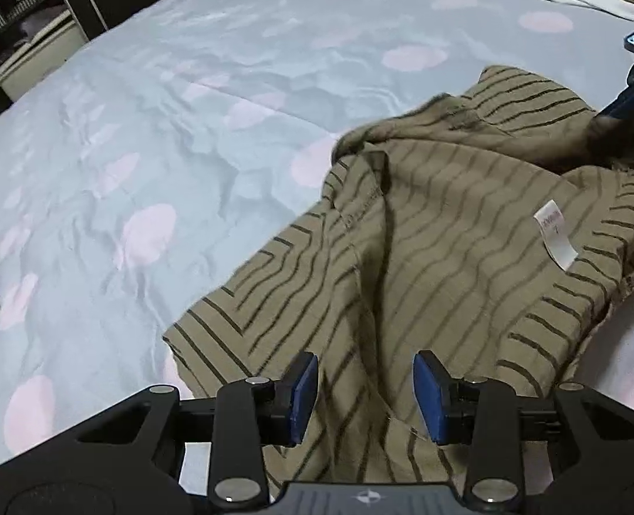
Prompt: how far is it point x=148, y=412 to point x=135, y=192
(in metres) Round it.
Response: 0.38 metres

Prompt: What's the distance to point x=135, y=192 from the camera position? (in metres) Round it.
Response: 0.42 metres

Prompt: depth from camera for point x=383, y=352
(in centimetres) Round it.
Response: 18 centimetres

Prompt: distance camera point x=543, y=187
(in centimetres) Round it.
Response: 20 centimetres

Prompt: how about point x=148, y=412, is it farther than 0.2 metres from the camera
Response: nope

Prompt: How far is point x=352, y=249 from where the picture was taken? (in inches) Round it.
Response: 8 inches

